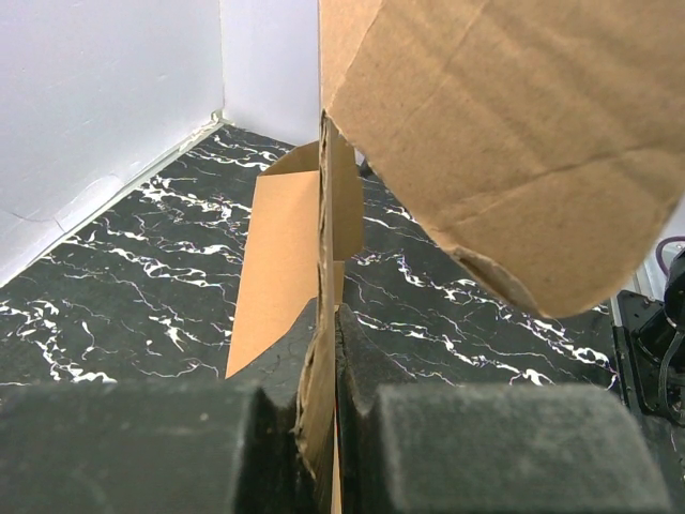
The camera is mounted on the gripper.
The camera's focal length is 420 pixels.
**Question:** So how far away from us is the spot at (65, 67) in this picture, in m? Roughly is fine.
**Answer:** 0.51 m

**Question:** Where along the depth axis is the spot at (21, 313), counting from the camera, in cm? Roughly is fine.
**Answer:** 45 cm

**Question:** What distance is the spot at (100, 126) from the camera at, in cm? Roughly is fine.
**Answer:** 59 cm

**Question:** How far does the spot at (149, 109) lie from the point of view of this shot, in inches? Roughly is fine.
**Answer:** 26 in

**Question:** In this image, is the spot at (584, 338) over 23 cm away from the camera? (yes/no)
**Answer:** yes

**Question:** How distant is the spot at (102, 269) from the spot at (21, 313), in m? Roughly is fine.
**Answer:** 0.09 m

